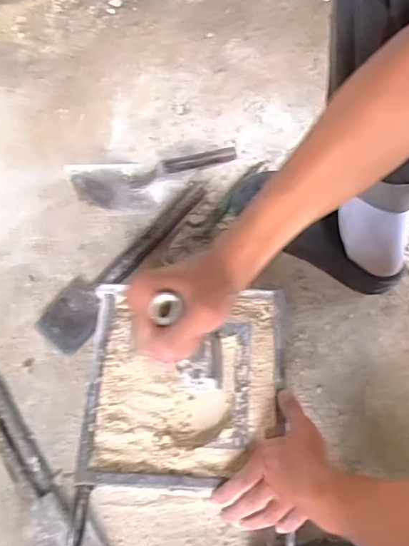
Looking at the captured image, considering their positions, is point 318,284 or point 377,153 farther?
point 318,284

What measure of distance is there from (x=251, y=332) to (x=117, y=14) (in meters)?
0.791

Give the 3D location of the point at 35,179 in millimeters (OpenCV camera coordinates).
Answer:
(-296, -168, 831)

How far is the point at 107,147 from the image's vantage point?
84.8 centimetres

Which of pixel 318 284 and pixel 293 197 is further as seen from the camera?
pixel 318 284

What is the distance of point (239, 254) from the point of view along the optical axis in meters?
0.370

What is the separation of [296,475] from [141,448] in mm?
189

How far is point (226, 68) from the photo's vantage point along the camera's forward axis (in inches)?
35.25

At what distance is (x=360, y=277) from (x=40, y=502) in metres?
0.522

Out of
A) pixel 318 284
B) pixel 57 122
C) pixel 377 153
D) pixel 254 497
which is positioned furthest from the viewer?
pixel 57 122

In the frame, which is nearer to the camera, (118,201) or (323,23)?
(118,201)

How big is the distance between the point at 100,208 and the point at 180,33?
469mm

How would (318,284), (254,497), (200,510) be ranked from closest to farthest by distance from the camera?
(254,497) < (200,510) < (318,284)

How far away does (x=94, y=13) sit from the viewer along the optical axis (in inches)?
39.56

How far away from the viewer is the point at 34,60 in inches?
37.42

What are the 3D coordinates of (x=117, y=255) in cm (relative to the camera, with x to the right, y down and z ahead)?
(-14.0, -3.2, 77.5)

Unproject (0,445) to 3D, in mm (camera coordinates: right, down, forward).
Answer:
(-277, 232, 677)

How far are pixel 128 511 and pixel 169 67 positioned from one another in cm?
76.6

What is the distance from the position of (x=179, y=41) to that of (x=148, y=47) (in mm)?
64

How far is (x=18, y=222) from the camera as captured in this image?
0.809 m

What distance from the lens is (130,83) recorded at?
2.974 ft

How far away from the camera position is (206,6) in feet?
3.278

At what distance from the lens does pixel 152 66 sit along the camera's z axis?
3.016ft
